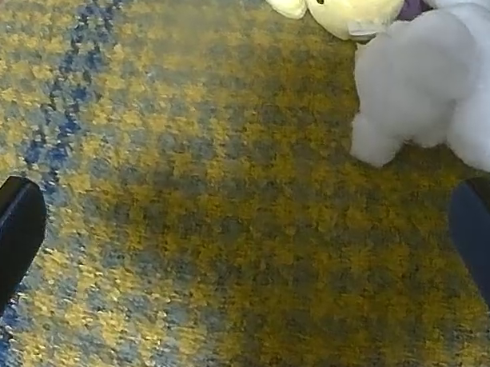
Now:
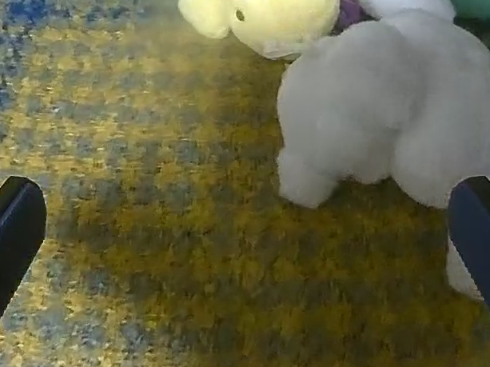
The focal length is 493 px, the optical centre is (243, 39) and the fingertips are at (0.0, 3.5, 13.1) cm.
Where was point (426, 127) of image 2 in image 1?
[478, 103]
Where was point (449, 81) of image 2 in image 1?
out of view
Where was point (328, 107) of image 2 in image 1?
[399, 82]
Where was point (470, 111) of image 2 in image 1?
out of view
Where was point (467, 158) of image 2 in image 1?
out of view
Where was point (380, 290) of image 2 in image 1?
[432, 238]
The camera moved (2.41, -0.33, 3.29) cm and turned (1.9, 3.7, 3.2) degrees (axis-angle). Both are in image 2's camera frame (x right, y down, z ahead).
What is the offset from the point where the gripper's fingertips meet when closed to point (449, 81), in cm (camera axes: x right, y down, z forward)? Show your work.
Same point in image 1: out of view, so can't triangulate
Depth by eye ≈ 15.9 cm
Right of the camera ≈ 7.1 cm
Down from the camera ≈ 1.5 cm
From the fingertips = (right, down, depth) − fingertips = (7.1, 1.5, 15.9) − (0.0, 3.5, 13.1) = (7.1, -2.0, 2.8) cm
Between the fingers? no
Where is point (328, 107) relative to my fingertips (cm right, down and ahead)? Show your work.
Same point in image 1: (399, 82)
Lens distortion: too large to triangulate
Depth by eye ≈ 15.9 cm
Right of the camera = (x − centre x) × depth / focal length = (328 − 243) × 15.9 / 493 = 2.7 cm
Down from the camera = (y − centre y) × depth / focal length = (107 − 39) × 15.9 / 493 = 2.2 cm
From the fingertips = (right, down, depth) − fingertips = (2.7, 2.2, 15.9) − (0.0, 3.5, 13.1) = (2.7, -1.3, 2.8) cm
Between the fingers? no
